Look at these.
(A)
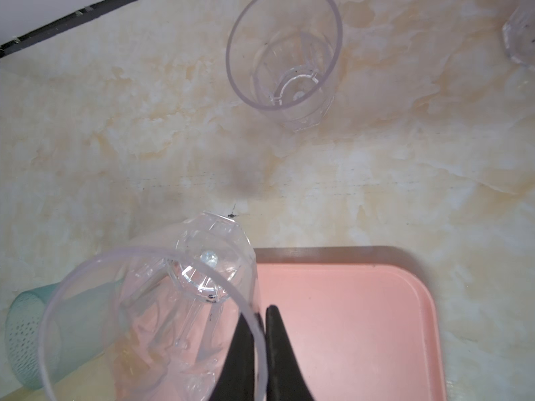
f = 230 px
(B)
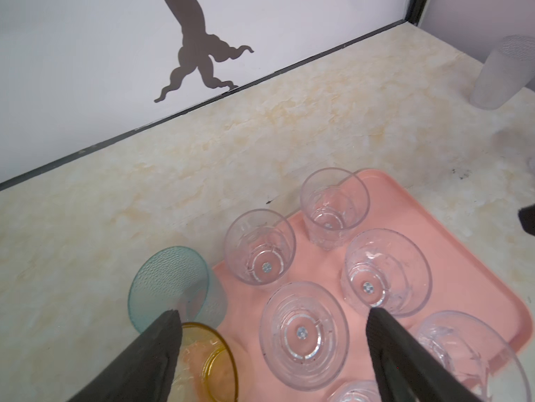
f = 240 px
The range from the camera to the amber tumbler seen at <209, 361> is 296 mm.
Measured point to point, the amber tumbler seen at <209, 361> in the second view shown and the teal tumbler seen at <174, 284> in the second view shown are 108 mm apart.
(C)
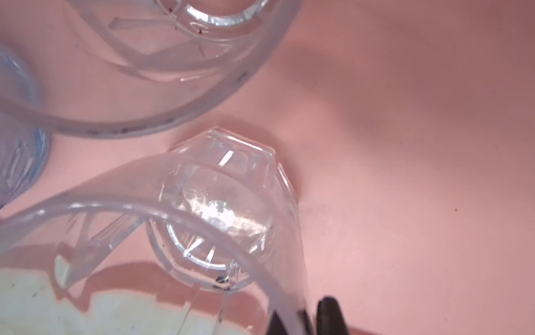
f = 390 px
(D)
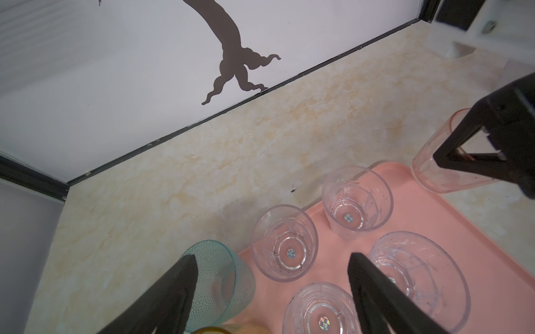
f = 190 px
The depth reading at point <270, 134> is 448 mm.
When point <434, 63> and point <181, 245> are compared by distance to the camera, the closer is point <181, 245>.
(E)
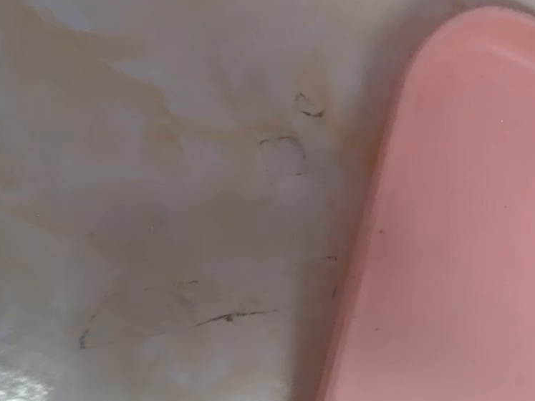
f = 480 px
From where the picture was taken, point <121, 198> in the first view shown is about 321 mm away.
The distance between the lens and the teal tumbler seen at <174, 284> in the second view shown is 261 mm.
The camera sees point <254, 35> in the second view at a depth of 527 mm.
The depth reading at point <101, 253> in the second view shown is 391 mm.
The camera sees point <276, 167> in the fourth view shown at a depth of 397 mm.
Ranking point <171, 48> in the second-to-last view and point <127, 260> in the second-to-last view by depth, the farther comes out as point <171, 48> in the second-to-last view.
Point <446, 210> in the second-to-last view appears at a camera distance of 284 mm.
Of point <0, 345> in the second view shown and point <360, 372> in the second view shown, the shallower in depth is point <360, 372> in the second view shown.
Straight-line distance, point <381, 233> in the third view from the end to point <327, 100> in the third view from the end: 60 mm.
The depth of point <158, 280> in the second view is 253 mm.
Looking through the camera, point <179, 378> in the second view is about 299 mm away.
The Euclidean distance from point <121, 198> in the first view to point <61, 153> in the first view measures 159 mm.
